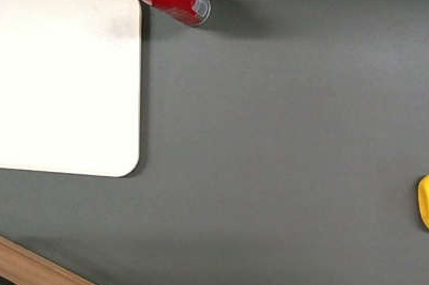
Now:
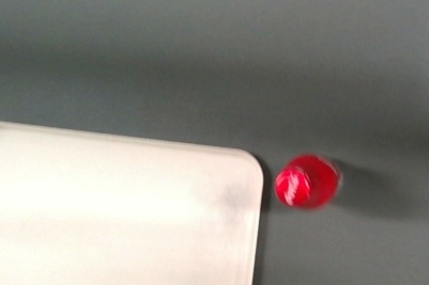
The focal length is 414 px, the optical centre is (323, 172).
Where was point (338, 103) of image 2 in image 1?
out of view
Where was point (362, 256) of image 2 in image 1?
[230, 72]
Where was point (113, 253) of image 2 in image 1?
[18, 84]
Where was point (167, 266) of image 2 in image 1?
[66, 92]
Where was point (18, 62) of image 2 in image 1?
out of view
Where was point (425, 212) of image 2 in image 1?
[280, 32]
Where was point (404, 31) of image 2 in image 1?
out of view
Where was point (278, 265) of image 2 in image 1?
[161, 84]
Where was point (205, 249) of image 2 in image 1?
[98, 75]
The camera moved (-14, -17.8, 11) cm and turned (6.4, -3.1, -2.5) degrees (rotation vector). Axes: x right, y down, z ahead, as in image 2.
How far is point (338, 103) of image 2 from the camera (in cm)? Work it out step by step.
Same point in image 1: out of view, so can't triangulate
Depth by eye: about 48.5 cm
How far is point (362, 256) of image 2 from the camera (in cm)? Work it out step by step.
Same point in image 1: (230, 72)
Lens distortion: small
Without the rotation = (230, 72) rotated by (-6.4, 3.1, 2.5) degrees = (258, 117)
Disparity in y = 117 - 256 = -139 px
Pixels from centre = 117 - 172 = -55 px
Depth = (focal length * move down - pixels from centre * move ahead) / disparity = (414 * (-17.8) - (-55) * 11) / (-139) = (-7369.2 - (-605)) / (-139) = -6764.2 / (-139) = 48.7 cm
